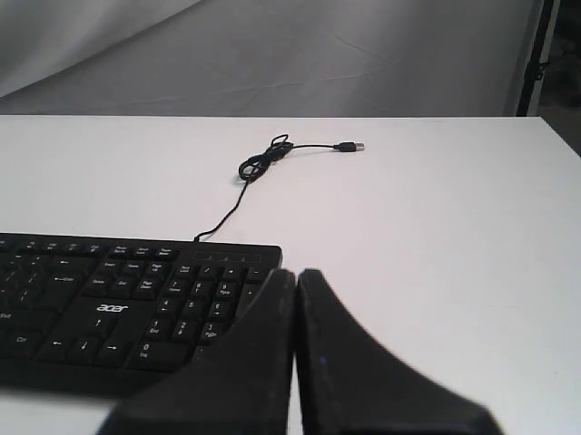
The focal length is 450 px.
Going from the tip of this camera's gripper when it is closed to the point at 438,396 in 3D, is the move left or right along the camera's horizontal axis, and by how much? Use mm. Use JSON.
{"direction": "right", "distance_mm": 18}

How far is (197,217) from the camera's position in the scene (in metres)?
0.441

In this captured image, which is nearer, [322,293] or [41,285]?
[322,293]

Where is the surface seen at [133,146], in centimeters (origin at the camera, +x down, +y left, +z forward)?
(-7.0, 20.2, 58.4)

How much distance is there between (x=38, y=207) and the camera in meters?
0.462

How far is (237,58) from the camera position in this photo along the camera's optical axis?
110.0 centimetres

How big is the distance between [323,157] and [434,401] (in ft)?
1.643

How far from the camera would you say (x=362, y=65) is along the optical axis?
3.524ft

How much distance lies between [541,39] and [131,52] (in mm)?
943

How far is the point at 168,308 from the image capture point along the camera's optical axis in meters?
0.297

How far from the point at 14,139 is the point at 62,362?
0.449 m

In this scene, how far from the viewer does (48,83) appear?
116.8 cm

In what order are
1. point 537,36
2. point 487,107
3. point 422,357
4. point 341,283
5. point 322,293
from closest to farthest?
1. point 322,293
2. point 422,357
3. point 341,283
4. point 537,36
5. point 487,107

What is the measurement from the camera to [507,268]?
373 millimetres

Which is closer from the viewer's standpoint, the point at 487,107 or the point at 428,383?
the point at 428,383

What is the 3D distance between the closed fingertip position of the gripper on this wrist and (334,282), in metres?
0.248

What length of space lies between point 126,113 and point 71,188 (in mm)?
770

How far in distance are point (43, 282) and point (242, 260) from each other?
0.465 feet

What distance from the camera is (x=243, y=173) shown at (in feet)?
1.642

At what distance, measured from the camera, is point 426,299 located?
1.132ft

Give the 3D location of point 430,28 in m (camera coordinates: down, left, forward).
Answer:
(-0.388, -0.318, 1.016)

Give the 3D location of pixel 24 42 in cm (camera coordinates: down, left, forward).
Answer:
(-38.8, 64.9, 110.8)

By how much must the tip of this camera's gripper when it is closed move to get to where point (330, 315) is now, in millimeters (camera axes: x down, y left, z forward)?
(-11, -7, -31)

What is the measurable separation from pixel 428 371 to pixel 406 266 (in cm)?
10.2

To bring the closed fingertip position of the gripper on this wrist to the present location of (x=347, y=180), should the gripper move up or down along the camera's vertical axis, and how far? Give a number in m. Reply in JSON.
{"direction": "up", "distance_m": 0.055}

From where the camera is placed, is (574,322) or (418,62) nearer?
(574,322)

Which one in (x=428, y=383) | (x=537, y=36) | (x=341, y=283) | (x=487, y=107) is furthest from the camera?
(x=487, y=107)
